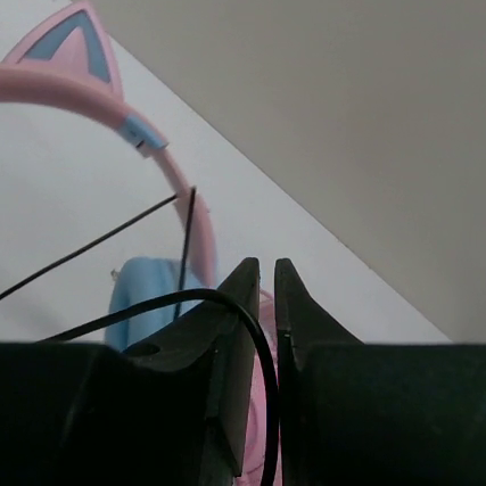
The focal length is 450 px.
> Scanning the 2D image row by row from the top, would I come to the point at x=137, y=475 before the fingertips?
no
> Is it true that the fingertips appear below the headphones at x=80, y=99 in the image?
yes
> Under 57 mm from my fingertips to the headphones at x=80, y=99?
no
